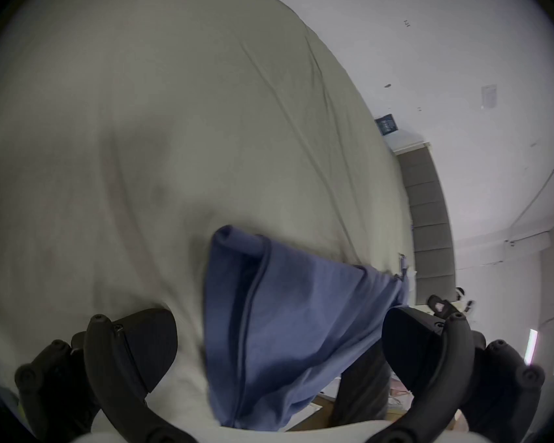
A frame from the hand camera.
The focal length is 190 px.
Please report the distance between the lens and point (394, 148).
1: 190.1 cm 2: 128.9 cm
2: 128.9 cm
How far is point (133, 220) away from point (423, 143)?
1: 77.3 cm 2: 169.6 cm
2: 169.6 cm
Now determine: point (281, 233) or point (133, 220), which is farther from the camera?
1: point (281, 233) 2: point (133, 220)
1: point (281, 233)
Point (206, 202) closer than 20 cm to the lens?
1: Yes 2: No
1: Yes
